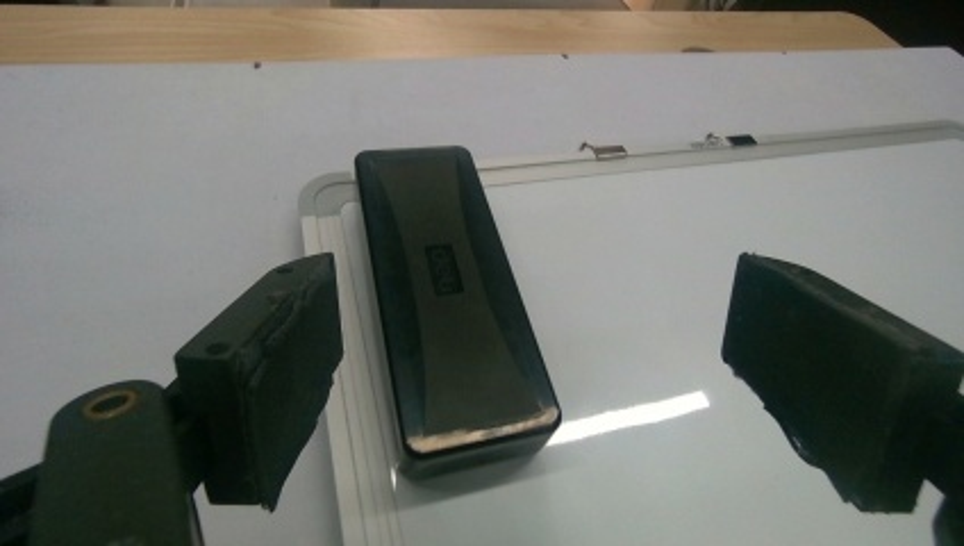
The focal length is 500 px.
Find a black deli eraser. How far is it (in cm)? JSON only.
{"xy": [476, 408], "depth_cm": 14.7}
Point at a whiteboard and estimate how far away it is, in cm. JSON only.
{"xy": [667, 467], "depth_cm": 17.7}
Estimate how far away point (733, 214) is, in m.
0.260
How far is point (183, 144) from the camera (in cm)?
24.1
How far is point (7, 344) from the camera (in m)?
0.173
